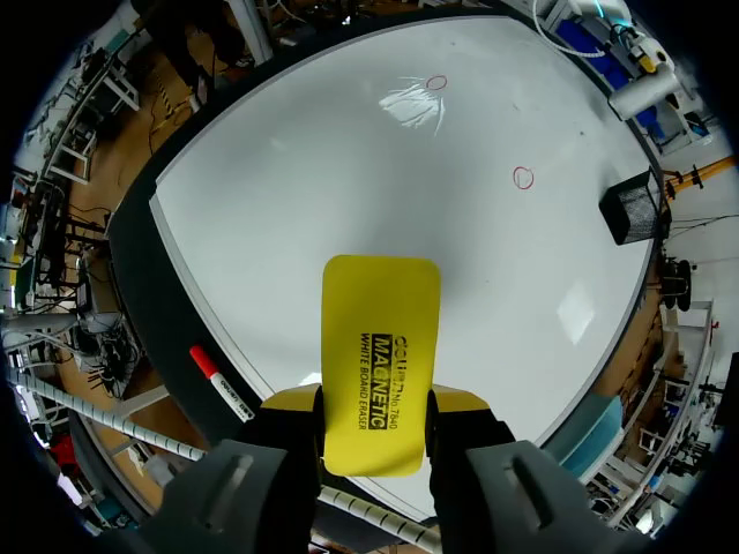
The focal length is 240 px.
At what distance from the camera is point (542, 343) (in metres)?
0.207

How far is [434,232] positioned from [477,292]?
67mm

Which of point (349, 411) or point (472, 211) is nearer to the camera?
point (349, 411)

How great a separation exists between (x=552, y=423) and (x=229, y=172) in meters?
0.479

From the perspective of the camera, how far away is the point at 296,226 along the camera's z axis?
0.682ft

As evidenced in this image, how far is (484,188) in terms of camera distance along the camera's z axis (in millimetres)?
214

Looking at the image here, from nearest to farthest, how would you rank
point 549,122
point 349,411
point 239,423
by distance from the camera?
point 349,411, point 239,423, point 549,122

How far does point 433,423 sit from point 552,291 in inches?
8.66

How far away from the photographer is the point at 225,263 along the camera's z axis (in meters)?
0.205

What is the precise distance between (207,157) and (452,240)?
292mm

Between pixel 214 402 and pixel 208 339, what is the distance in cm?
7.2

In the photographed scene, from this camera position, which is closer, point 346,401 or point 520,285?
point 346,401

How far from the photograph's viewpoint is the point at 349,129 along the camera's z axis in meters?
0.214

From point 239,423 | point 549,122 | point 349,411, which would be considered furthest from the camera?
point 549,122

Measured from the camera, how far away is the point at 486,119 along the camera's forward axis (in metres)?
0.219

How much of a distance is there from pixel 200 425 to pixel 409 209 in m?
0.339

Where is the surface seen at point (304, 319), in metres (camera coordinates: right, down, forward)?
(-0.062, 0.032, 0.204)

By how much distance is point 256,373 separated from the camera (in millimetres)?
200

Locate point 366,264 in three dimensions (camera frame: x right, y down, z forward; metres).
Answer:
(-0.003, -0.007, 0.092)

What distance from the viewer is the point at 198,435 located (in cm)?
19.9

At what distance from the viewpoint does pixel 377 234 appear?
0.686ft

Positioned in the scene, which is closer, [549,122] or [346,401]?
[346,401]

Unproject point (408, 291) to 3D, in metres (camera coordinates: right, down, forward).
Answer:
(0.012, 0.003, 0.092)
